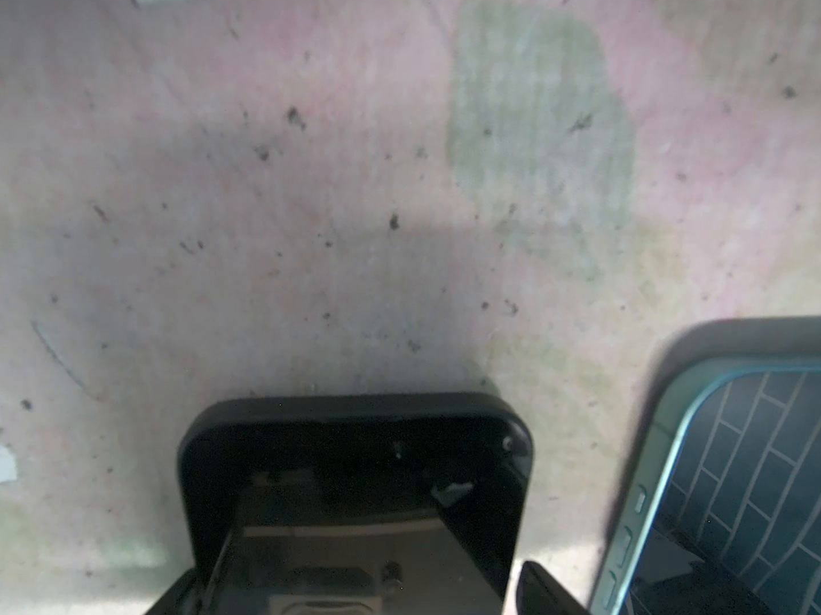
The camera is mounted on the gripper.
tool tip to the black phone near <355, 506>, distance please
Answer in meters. about 0.025 meters
